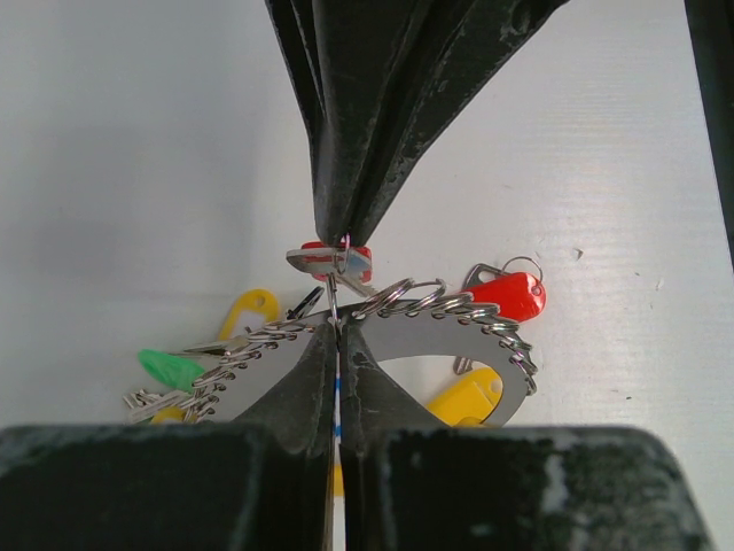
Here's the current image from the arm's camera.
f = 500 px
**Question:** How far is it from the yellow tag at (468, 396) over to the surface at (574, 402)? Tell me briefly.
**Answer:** Around 4.8 centimetres.

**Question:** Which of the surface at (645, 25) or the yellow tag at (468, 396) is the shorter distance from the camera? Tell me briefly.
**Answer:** The yellow tag at (468, 396), I think.

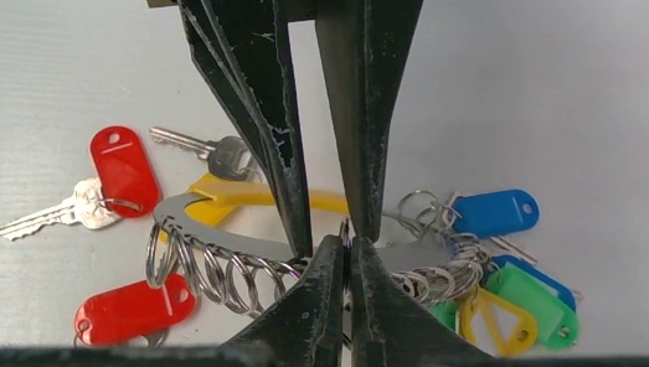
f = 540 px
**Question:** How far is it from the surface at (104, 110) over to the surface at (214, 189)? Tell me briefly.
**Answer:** Around 7.0 centimetres.

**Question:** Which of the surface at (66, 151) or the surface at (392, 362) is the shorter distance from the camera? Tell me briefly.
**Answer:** The surface at (392, 362), I think.

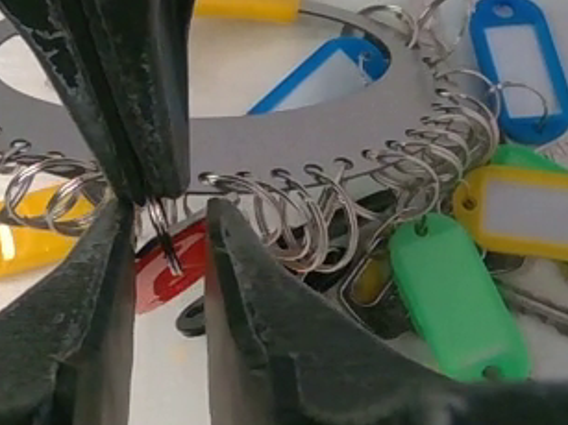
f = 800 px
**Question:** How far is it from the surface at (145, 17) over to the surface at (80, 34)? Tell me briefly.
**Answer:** Around 1.0 centimetres.

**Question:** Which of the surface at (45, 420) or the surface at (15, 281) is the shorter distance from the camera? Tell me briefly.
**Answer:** The surface at (45, 420), I think.

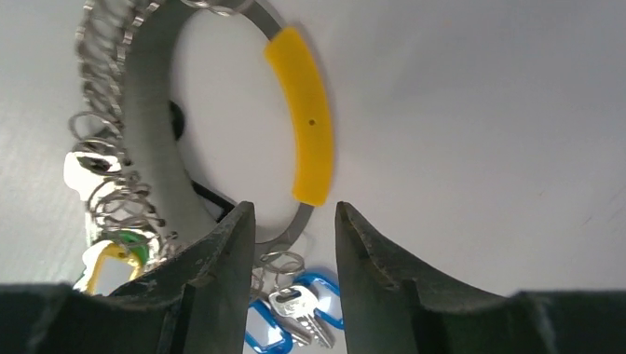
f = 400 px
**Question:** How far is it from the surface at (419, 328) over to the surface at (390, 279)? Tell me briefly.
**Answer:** Around 3.3 centimetres.

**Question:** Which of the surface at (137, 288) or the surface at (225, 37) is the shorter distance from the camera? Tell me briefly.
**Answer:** The surface at (137, 288), I think.

